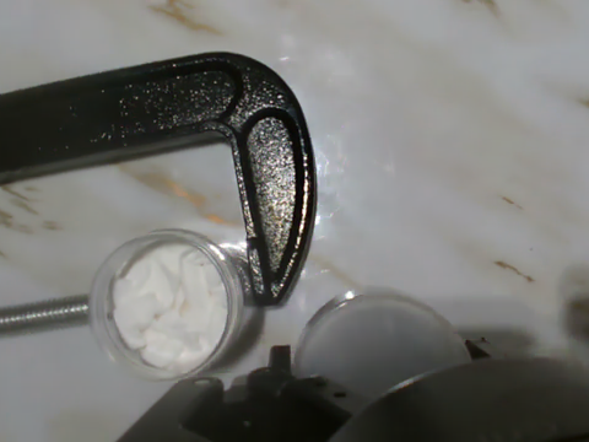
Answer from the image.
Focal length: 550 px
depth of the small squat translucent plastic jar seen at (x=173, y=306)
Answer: 25.3 centimeters
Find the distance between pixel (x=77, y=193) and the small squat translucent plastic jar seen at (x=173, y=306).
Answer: 10.6 centimeters
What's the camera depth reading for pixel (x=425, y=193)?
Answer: 30.3 centimeters
